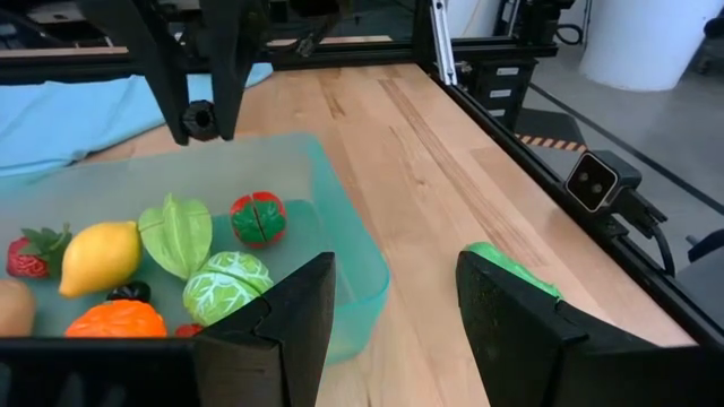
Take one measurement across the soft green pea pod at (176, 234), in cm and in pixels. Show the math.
True size: about 5.4 cm
Edges: (153, 258), (205, 206)
Size in the image = sqrt((205 - 153)^2 + (258 - 206)^2) = 74 px
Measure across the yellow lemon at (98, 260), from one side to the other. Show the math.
True size: about 4.6 cm
Edges: (90, 226), (105, 289)
Size in the image = sqrt((105 - 90)^2 + (289 - 226)^2) = 65 px
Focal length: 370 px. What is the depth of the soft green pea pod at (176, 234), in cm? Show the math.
Distance = focal length * true size / size in the image = 370 * 5.4 / 74 = 27.0 cm
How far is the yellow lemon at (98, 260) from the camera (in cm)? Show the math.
Distance = focal length * true size / size in the image = 370 * 4.6 / 65 = 26.2 cm
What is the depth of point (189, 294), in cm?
21.9
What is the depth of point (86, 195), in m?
0.279
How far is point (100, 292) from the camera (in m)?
0.259
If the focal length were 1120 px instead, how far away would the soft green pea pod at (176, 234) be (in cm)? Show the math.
Distance = focal length * true size / size in the image = 1120 * 5.4 / 74 = 81.7 cm
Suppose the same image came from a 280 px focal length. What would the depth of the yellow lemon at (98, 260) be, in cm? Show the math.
Distance = focal length * true size / size in the image = 280 * 4.6 / 65 = 19.8 cm
